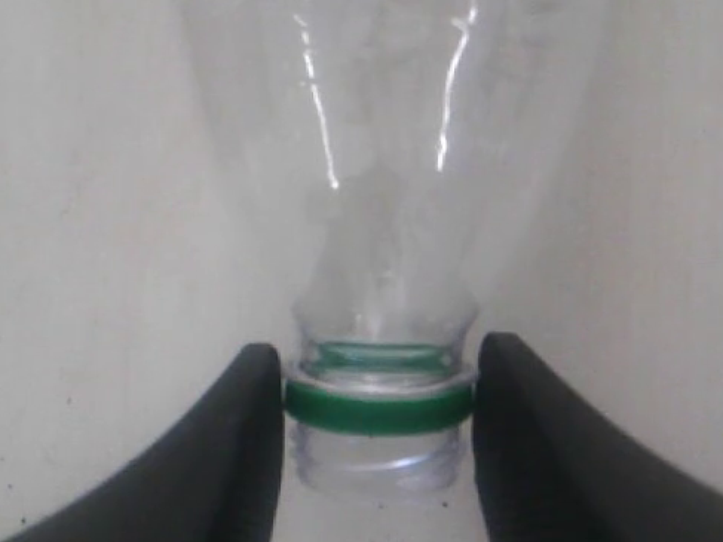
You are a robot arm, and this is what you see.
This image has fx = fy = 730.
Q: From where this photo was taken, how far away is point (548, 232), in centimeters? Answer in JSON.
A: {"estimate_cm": 14.8}
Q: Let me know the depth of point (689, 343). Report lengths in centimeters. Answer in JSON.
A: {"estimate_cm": 13.8}
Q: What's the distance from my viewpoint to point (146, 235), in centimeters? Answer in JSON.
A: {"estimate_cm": 17.5}
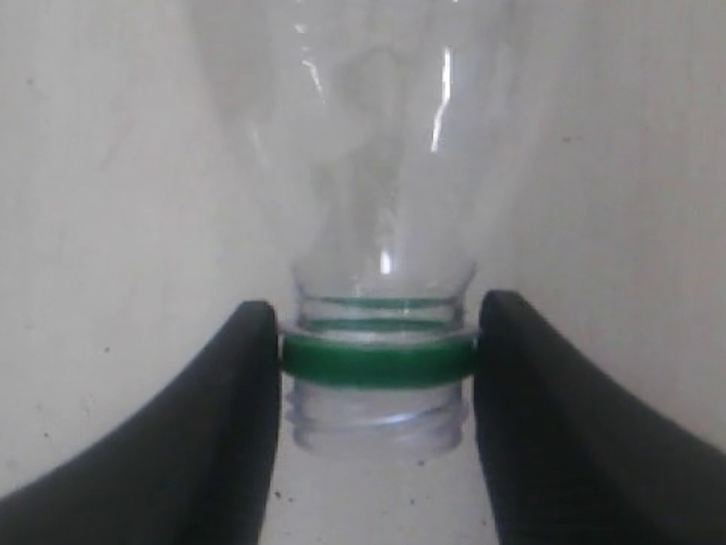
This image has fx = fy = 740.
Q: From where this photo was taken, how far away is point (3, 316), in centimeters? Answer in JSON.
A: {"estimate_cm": 19.1}
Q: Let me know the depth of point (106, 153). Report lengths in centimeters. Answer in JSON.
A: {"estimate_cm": 18.1}
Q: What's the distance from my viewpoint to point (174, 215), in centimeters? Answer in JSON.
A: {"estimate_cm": 17.6}
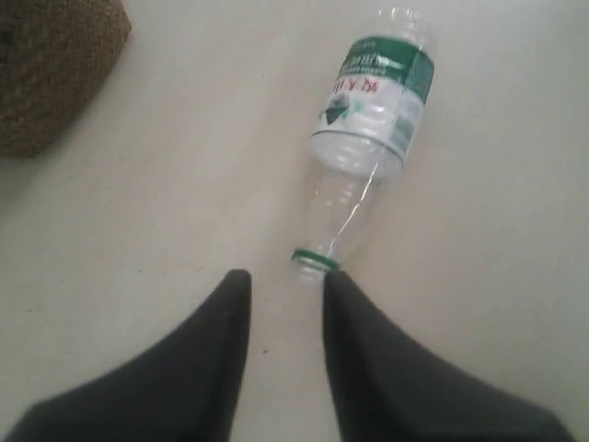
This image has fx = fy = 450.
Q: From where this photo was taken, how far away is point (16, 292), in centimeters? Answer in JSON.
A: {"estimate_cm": 32.9}
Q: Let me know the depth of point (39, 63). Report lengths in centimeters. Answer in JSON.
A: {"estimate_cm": 30.0}
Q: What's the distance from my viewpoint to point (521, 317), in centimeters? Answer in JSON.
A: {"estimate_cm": 30.3}
